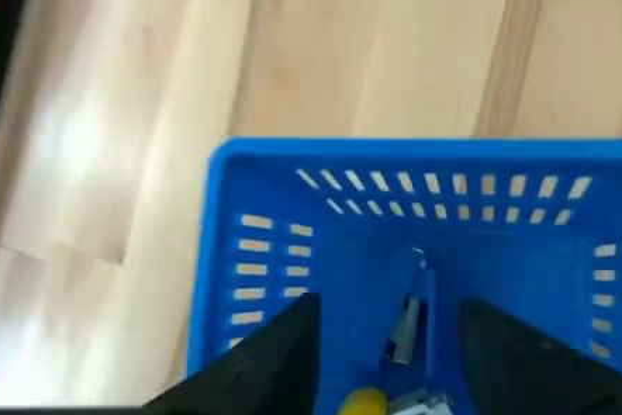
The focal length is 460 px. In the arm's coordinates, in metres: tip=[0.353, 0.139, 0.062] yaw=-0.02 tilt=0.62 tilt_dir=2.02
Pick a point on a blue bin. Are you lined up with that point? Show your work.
Blue bin: at (245, 189)
Going straight down, the gripper lands at: (419, 316)
Error right in the image: about -0.038 m
Error up in the image: about 0.033 m
Image right, in the arm's axes = (cos(yaw), sin(yaw)) = (cos(-0.02), sin(-0.02)) = (1.000, -0.020)
Image up, in the arm's axes = (-sin(yaw), cos(yaw)) = (0.020, 1.000)
Move = error right * image right + error up * image up = -0.038 * (1.000, -0.020) + 0.033 * (0.020, 1.000) = (-0.037, 0.034) m
New position = tip + move = (0.353, 0.139) + (-0.037, 0.034) = (0.316, 0.173) m
Length of the move = sqrt((-0.037)^2 + 0.034^2) = 0.050 m
Lined up (within 0.02 m)? 0.050 >= 0.02, so no
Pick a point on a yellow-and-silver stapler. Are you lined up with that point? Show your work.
Yellow-and-silver stapler: at (382, 398)
Going straight down, the gripper lands at: (419, 316)
Error right in the image: about -0.013 m
Error up in the image: about -0.026 m
Image right, in the arm's axes = (cos(yaw), sin(yaw)) = (cos(-0.02), sin(-0.02)) = (1.000, -0.020)
Image up, in the arm's axes = (-sin(yaw), cos(yaw)) = (0.020, 1.000)
Move = error right * image right + error up * image up = -0.013 * (1.000, -0.020) + (-0.026) * (0.020, 1.000) = (-0.014, -0.026) m
New position = tip + move = (0.353, 0.139) + (-0.014, -0.026) = (0.339, 0.113) m
Length of the move = sqrt((-0.014)^2 + (-0.026)^2) = 0.030 m
Lined up (within 0.02 m)? 0.030 >= 0.02, so no
